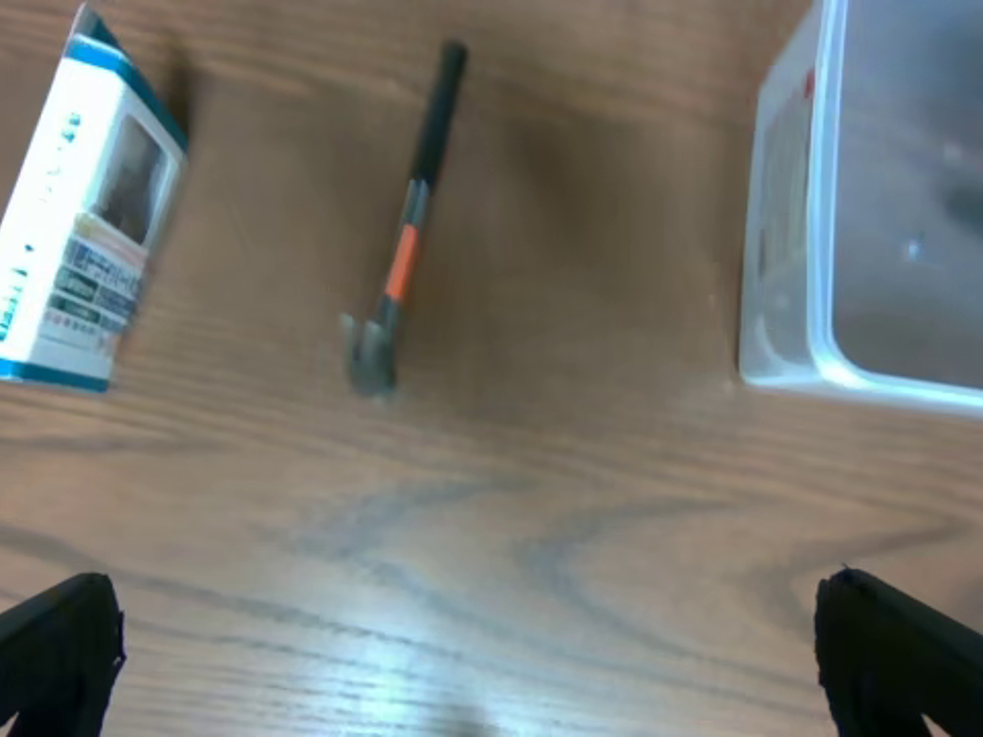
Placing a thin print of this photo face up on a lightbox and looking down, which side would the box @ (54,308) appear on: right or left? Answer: left
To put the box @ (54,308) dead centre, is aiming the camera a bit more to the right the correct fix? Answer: no
